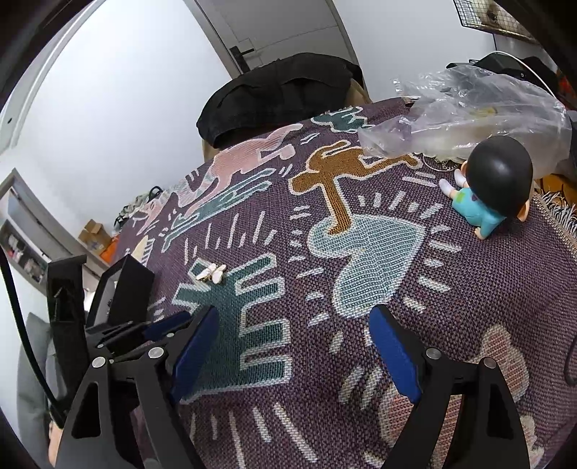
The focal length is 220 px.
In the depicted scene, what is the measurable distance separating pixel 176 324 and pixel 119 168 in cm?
208.8

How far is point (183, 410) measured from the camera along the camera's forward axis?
153 mm

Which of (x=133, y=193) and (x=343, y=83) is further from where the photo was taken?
(x=133, y=193)

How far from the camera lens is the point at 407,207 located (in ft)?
0.65

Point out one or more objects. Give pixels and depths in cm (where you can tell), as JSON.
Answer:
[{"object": "crumpled clear plastic bag", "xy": [469, 105]}, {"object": "cloth", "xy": [469, 289], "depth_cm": 12.7}, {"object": "brooch", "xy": [212, 272], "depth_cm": 24.4}]

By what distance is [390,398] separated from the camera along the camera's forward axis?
4.34 inches

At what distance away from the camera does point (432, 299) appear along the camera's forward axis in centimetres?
13.9

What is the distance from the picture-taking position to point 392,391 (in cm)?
11.3

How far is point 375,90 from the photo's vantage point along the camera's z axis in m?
1.04

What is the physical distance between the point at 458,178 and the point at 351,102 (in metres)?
0.42

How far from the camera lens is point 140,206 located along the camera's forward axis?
1.58 meters

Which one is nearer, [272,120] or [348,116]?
[348,116]

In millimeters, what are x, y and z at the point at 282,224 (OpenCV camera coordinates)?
(-11, -27, 256)

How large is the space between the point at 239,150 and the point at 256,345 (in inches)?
15.16

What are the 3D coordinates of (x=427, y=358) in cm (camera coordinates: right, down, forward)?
(5.1, 4.1, 6.4)

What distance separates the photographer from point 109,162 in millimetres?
1377

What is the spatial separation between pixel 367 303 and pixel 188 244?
272mm

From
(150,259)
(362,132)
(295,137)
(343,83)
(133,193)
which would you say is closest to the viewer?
(362,132)
